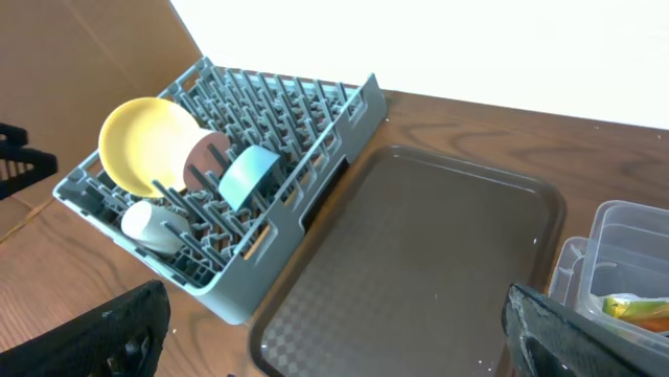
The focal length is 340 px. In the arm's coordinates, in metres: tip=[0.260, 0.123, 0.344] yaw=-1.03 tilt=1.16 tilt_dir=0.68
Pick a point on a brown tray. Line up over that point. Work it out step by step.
Brown tray: pixel (442, 231)
Going straight down, the gripper lands: below the image
Gap right in the image: about 0.054 m
Gap up in the image: about 0.235 m
Image right, in the arm's axes = (cos(yaw), sin(yaw)) = (cos(-1.03), sin(-1.03)) = (0.515, -0.857)
Image up, in the arm's axes = (-sin(yaw), cos(yaw)) = (0.857, 0.515)
Move = gap right * image right + gap up * image up = 0.054 * (0.515, -0.857) + 0.235 * (0.857, 0.515) = (0.229, 0.075) m
New position = tip + move = (0.260, 0.123) + (0.229, 0.075) = (0.489, 0.198) m
Length of the move = sqrt(0.229^2 + 0.075^2) = 0.241 m
Already lined up (within 0.02 m)? 0.241 >= 0.02, so no
